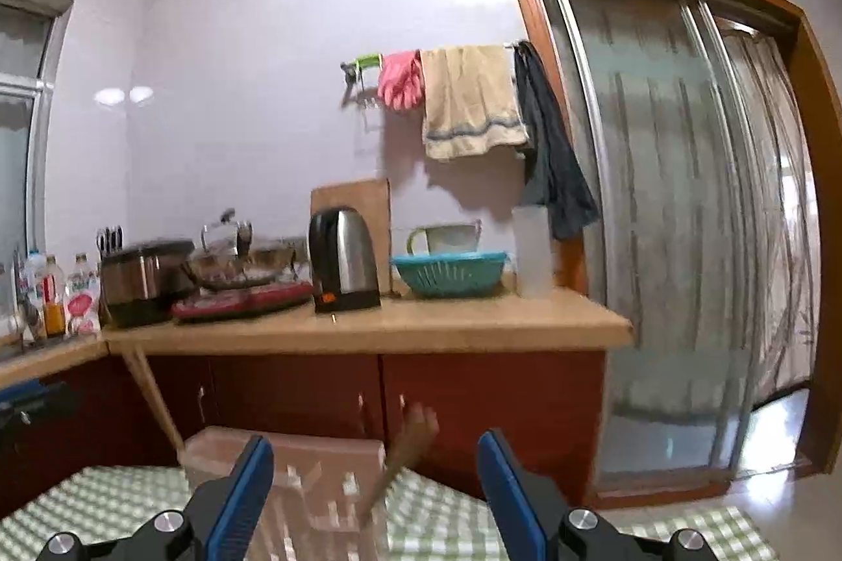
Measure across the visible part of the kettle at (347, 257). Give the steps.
Physical size ≈ 13.8 cm
Edges: (310, 262), (373, 254)
Apparent size = sqrt((373 - 310)^2 + (262 - 254)^2) = 64 px
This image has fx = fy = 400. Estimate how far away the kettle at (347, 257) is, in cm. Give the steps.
Depth = focal length * physical size / apparent size = 400 * 13.8 / 64 = 86.2 cm
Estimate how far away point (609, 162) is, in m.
1.156
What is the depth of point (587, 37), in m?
1.041
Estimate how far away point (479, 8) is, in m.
0.923
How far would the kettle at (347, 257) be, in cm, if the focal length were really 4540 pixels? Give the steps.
Depth = focal length * physical size / apparent size = 4540 * 13.8 / 64 = 978.9 cm
